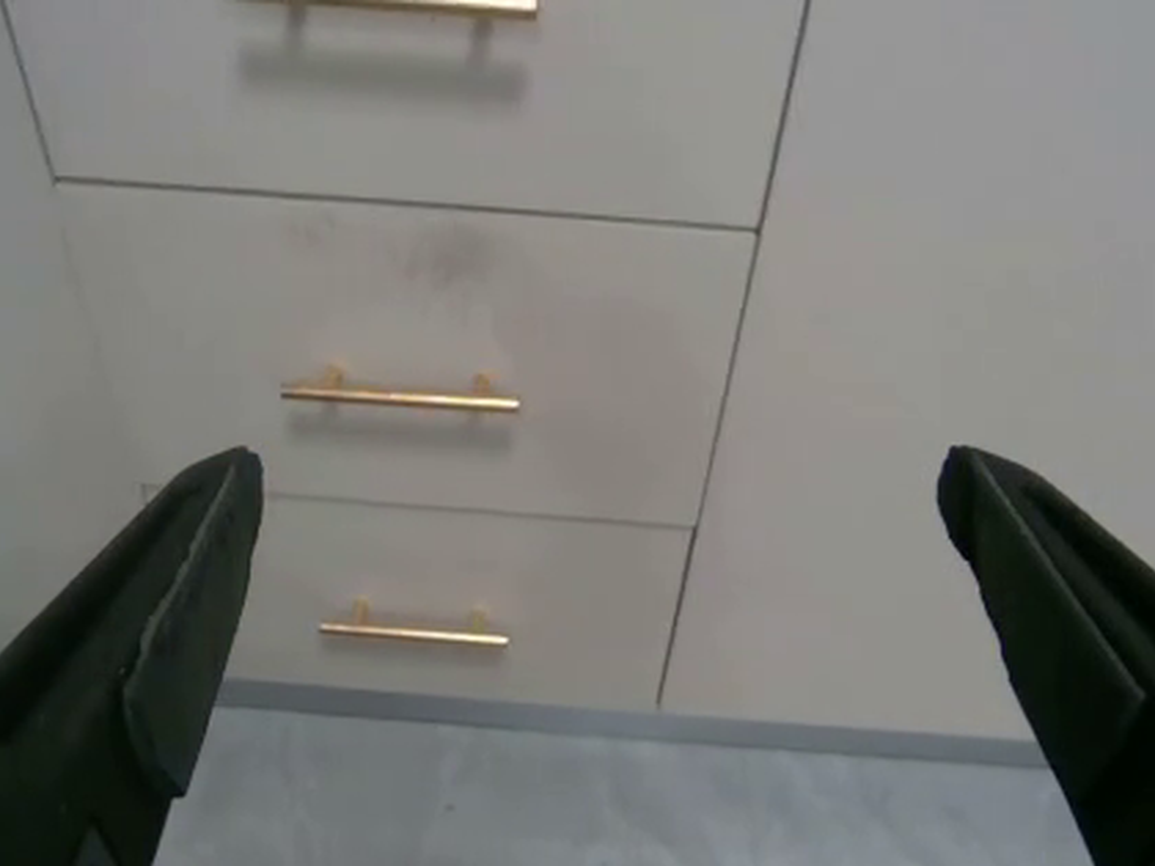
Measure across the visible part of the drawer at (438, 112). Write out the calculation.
True size ≈ 39.3 cm
Edges: (39, 112), (779, 112)
Apparent size = 779 - 39 = 740 px
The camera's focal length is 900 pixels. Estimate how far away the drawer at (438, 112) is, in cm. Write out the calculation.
Depth = focal length · true size / apparent size = 900 · 39.3 / 740 = 47.8 cm
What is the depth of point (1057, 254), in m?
0.50
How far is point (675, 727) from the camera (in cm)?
82.9
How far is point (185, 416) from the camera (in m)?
0.61
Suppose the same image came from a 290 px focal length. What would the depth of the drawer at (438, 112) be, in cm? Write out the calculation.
Depth = focal length · true size / apparent size = 290 · 39.3 / 740 = 15.4 cm
